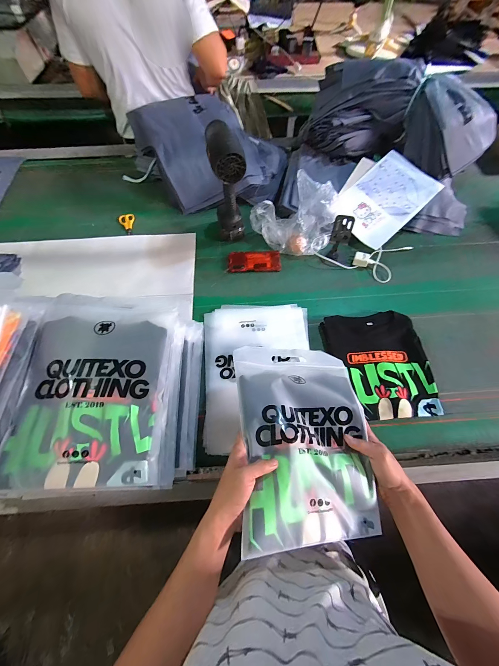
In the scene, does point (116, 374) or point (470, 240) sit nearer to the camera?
point (116, 374)

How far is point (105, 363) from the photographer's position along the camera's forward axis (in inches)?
16.80

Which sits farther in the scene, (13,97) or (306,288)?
(13,97)

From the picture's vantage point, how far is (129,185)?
3.441 ft

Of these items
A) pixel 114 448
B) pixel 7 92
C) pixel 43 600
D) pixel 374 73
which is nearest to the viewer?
pixel 114 448

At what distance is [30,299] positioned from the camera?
46.0 cm

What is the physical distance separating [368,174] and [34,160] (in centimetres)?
139.0

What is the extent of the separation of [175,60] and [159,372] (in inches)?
50.61

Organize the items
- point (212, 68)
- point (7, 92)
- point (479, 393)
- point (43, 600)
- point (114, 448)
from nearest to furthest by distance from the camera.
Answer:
point (114, 448) → point (479, 393) → point (212, 68) → point (43, 600) → point (7, 92)

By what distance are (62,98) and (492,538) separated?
142.83 inches

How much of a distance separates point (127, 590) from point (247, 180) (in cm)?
192.0

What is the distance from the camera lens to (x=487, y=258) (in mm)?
813

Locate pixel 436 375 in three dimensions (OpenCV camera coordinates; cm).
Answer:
(50.1, 11.4, 66.4)

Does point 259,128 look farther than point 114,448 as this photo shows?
Yes

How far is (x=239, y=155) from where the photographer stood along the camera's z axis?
61.0cm

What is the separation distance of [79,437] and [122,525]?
52.01 inches

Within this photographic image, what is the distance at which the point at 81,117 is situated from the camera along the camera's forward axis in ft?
5.342

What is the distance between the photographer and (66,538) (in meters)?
1.295

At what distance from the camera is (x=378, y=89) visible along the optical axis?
80.8cm

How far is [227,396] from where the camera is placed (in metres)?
0.608

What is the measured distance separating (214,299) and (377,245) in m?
0.557

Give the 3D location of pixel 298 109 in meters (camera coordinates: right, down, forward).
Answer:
(0.308, -1.407, 1.556)

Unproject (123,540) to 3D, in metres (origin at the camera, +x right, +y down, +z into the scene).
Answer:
(-0.656, 1.078, 1.286)
